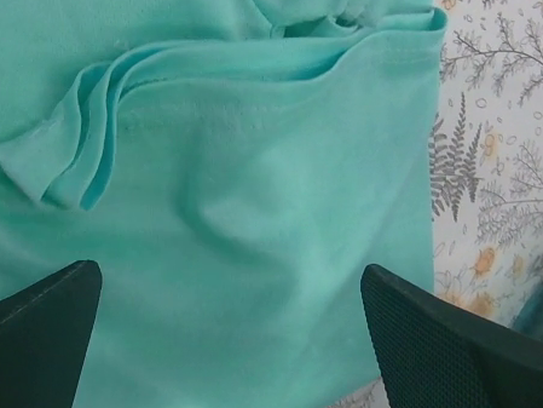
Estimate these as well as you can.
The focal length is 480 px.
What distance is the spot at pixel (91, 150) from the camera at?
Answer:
About 0.14 metres.
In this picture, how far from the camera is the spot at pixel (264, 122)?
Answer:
About 0.17 metres.
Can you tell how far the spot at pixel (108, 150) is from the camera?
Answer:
About 0.14 metres.
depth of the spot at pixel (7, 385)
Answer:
About 0.09 metres.
